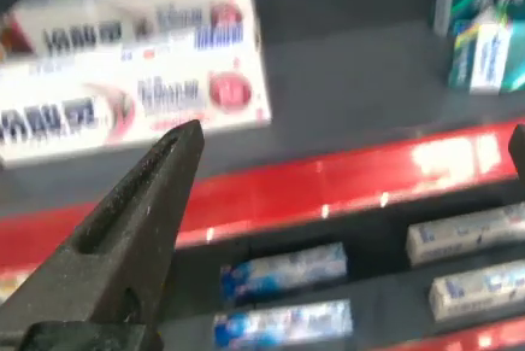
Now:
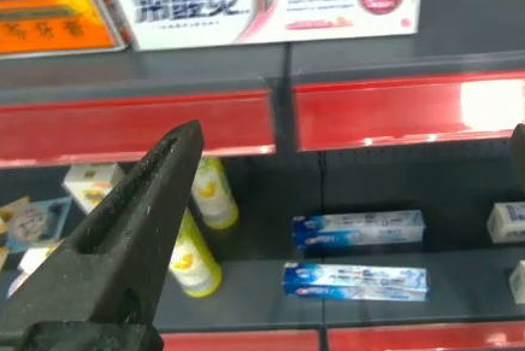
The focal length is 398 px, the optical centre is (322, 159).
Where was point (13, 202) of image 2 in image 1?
out of view
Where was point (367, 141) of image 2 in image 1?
[235, 226]
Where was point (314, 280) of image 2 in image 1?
[245, 329]
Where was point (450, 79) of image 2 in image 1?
[300, 162]
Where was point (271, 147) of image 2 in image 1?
hidden
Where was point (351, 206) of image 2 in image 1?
[275, 248]
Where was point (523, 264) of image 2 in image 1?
[436, 282]
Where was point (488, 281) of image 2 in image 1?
[409, 302]
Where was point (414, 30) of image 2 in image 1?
[269, 118]
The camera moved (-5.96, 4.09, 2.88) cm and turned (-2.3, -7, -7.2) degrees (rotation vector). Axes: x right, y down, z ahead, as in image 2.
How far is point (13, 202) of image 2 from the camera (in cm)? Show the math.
Match in image 1: out of view, so can't triangulate
Depth by eye ~ 75.6 cm
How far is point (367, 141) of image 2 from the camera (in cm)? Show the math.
Match in image 1: (235, 226)
Lens distortion: small
Without the rotation = (235, 226) rotated by (2.3, 7, 7.2) degrees = (279, 200)
Shift in x = 279 - 367 = -88 px
Pixels from centre = 279 - 322 = -43 px
Depth = (focal length * move right - pixels from centre * move ahead) / shift = (398 * (-5.96) - (-43) * 2.88) / (-88) = (-2372.08 - (-123.84)) / (-88) = -2248.24 / (-88) = 25.5 cm
